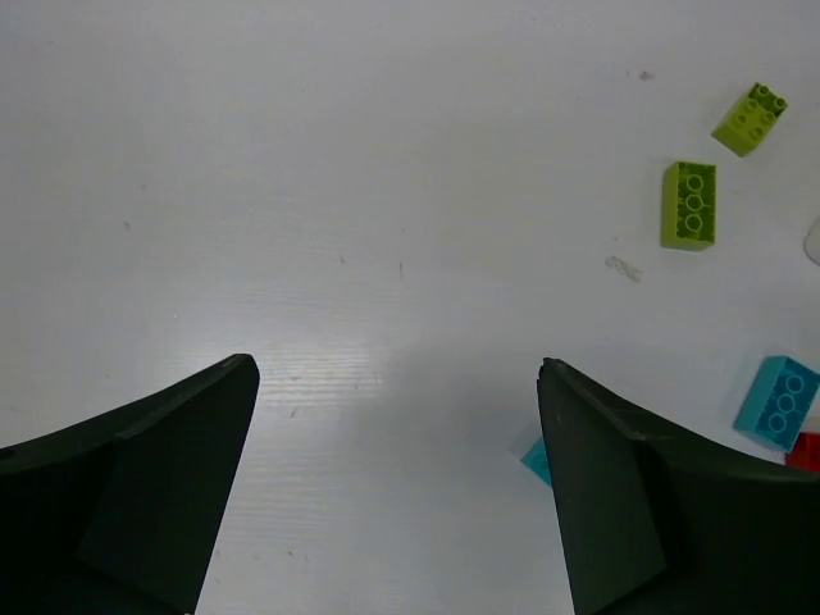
Q: Hit the lime brick @ [689, 182] from its left side, as seen in the image: would it move toward the picture's middle?
A: no
Q: If pixel rows were numbered from the bottom of the photo upward, which of the small blue brick @ [784, 390] or the lime brick @ [689, 182] would sit on a higher-numbered row?
A: the lime brick
Q: Which border of the frame, right or left, lies nearest the lime brick @ [689, 182]?
A: right
